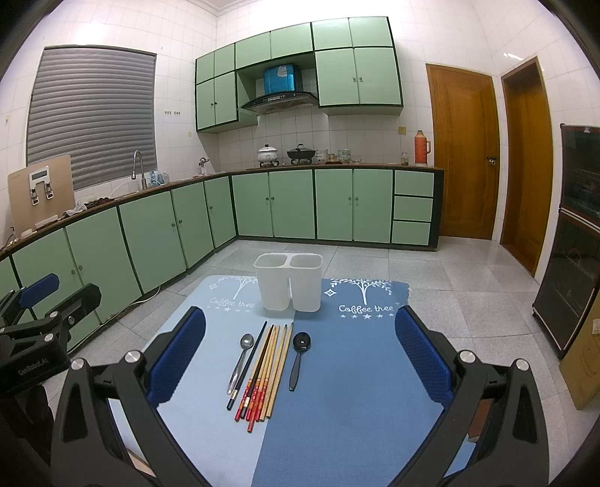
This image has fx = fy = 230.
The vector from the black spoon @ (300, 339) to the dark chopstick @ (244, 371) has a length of 0.128 m.
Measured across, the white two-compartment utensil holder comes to 0.142 m.
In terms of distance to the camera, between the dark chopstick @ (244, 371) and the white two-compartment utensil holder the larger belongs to the white two-compartment utensil holder.
